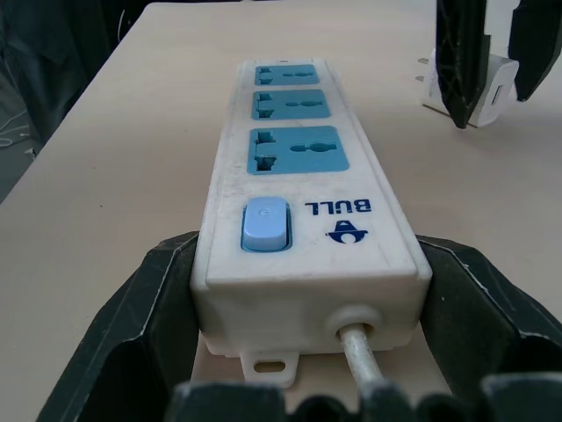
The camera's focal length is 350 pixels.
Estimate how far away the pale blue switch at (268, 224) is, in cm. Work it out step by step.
True size ≈ 1.1 cm
Edge pixels: (242, 224), (290, 224)
Apparent size = 290 - 242 = 48 px
Distance = focal length · true size / apparent size = 350 · 1.1 / 48 = 8.0 cm
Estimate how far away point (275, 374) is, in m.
0.092
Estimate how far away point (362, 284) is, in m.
0.075
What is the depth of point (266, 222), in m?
0.083
